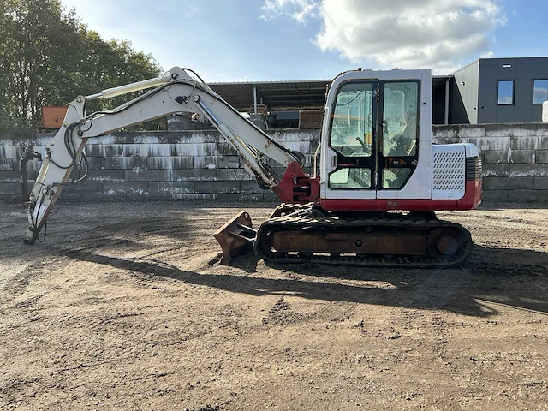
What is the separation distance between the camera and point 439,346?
335cm

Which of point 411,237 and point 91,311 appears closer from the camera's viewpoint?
point 91,311

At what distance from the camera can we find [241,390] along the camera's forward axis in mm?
2801

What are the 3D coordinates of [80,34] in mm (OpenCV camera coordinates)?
(-10613, -9348, 21281)

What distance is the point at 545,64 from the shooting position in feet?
67.3

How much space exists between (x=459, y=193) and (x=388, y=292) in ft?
5.75

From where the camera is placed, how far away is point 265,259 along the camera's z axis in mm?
5703

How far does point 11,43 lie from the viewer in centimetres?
1844

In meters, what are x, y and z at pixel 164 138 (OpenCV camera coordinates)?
(-3.45, -2.12, 12.28)

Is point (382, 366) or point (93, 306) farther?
point (93, 306)

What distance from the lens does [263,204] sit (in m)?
11.9

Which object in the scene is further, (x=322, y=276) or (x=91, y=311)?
(x=322, y=276)

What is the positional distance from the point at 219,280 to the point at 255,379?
2.32 m

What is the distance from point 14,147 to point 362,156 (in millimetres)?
12035

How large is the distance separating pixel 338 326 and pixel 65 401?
2.33 meters

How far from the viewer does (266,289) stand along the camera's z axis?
4.78 m

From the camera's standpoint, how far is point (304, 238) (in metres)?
5.62

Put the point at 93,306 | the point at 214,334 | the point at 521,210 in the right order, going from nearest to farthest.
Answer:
the point at 214,334
the point at 93,306
the point at 521,210

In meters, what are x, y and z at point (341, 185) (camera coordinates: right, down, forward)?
(0.93, -0.28, 5.40)

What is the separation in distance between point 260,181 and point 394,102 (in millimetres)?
2331

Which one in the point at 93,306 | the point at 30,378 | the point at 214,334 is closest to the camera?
the point at 30,378

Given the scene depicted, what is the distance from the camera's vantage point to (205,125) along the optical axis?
15031 millimetres

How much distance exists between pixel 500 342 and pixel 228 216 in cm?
734
